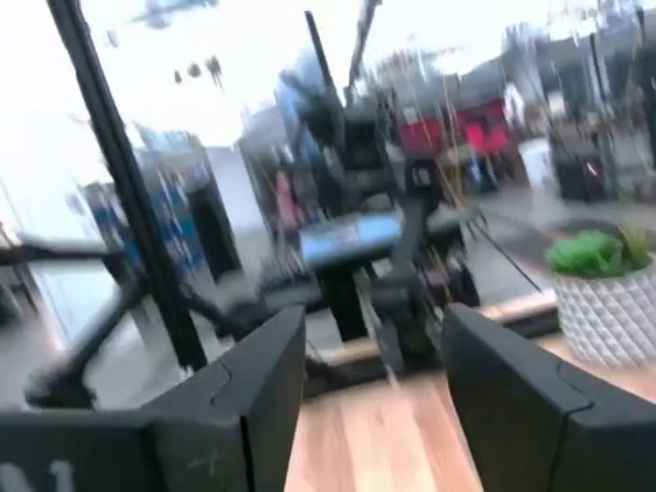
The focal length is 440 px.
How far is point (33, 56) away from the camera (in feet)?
10.699

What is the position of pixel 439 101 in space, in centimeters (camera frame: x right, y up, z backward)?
(94.5, 122.4, -373.8)

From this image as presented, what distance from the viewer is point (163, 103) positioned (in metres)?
3.539

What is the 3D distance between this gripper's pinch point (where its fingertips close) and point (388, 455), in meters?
0.517

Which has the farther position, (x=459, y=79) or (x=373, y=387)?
(x=459, y=79)

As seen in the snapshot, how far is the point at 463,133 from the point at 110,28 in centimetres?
297.2

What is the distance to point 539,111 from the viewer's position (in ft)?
12.257

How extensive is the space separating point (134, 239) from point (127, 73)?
3362mm

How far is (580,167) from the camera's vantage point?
376.6cm

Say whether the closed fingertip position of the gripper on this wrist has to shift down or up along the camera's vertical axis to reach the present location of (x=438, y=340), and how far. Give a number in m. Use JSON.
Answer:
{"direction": "down", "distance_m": 0.145}

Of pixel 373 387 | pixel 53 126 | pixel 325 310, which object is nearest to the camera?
pixel 373 387

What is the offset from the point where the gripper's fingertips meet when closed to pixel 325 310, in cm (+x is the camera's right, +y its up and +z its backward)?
(-1.7, -16.3, -112.8)

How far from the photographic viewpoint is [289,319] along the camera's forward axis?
9.6cm

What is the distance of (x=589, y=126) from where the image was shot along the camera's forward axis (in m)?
3.712

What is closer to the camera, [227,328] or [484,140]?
[227,328]

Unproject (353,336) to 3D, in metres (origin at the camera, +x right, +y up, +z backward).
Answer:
(0.066, -0.238, -1.156)

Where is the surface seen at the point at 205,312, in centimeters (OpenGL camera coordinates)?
(-20.2, -10.9, -72.7)

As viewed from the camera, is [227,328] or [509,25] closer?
[227,328]

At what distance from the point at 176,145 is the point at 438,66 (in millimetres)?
2255

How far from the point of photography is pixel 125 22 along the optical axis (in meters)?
3.383

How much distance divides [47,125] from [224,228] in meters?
2.413

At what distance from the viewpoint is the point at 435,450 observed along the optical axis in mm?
542

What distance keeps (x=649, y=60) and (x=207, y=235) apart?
3814 millimetres

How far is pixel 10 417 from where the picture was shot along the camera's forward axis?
0.115ft

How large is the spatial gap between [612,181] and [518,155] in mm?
833

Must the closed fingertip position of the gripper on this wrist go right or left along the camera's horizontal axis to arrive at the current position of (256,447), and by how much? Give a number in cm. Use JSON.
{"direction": "left", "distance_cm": 2.2}

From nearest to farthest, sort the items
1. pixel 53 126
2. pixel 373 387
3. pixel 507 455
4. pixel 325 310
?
pixel 507 455, pixel 373 387, pixel 325 310, pixel 53 126
